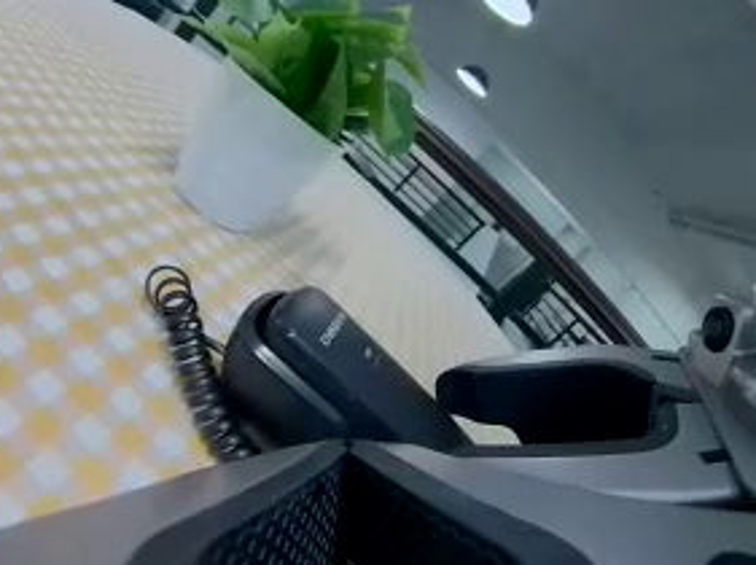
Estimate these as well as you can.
[INFO] the white pot seen at (248, 157) width (real): 9 cm.
[INFO] the potted green plant seen at (313, 65) range from camera: 23 cm.
[INFO] the white pot seen at (248, 157) z-depth: 25 cm.
